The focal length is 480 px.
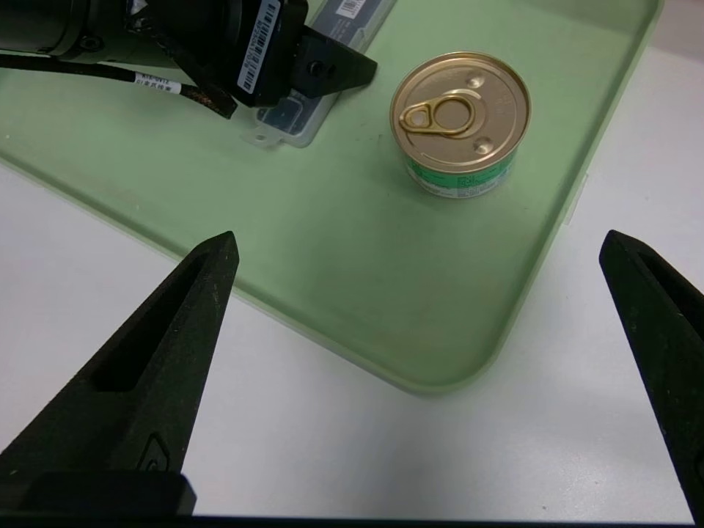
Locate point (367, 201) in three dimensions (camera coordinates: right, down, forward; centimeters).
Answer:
(0.9, -3.4, 26.2)

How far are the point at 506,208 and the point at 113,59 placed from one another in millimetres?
193

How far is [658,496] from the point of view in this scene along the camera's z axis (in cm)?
19.8

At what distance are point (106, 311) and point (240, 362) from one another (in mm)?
90

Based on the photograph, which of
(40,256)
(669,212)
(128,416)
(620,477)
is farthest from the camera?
(40,256)

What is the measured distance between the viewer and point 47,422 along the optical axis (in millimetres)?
69

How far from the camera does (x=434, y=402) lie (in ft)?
0.749

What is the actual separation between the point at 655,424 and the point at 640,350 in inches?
5.84

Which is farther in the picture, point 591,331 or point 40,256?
point 40,256

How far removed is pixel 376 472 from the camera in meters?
0.226

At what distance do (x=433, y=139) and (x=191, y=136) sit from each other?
0.515ft

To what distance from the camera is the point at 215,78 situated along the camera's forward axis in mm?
225

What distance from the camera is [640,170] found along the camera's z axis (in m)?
0.236

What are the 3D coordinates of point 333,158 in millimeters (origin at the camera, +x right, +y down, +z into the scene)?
(-10, -61, 274)

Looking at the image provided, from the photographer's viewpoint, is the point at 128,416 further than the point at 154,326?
No

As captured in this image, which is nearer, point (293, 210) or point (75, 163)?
point (293, 210)

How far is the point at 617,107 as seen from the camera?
248mm

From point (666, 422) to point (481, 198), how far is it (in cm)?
17.9

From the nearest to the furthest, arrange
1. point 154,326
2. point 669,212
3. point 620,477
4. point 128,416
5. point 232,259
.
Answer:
point 128,416 < point 154,326 < point 232,259 < point 620,477 < point 669,212

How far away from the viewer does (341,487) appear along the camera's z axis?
228mm

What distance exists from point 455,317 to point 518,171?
0.086 metres

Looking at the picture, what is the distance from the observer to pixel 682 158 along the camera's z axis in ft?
0.765

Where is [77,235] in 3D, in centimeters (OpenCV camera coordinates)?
(-16.8, -1.8, 29.9)
